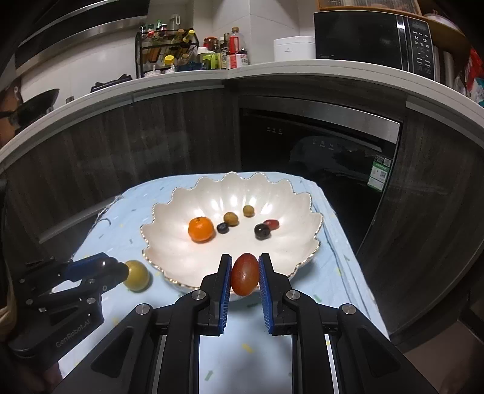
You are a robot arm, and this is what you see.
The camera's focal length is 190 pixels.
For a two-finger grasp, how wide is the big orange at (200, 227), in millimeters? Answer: Around 46 millimeters across.
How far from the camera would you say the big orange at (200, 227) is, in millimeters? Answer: It's roughly 312 millimeters from the lens.
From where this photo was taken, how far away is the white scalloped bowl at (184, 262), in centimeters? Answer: Its depth is about 28.3 centimeters.
